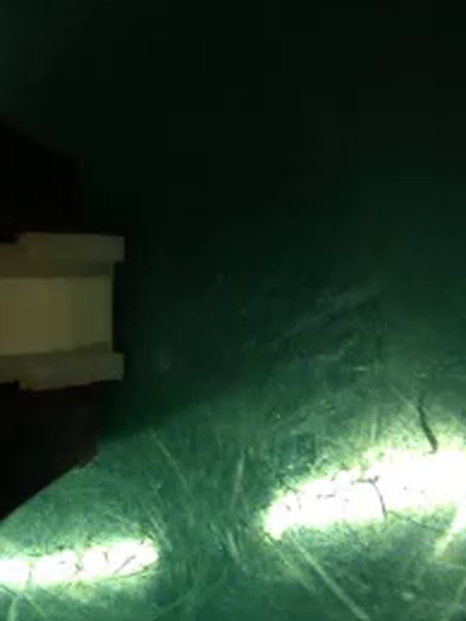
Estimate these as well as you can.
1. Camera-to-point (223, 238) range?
Approximately 11.6 cm.
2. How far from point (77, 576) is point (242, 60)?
Approximately 4.5 cm.
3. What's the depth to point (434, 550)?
Approximately 11.1 cm.
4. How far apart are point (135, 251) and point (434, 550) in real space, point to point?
Approximately 3.4 cm.
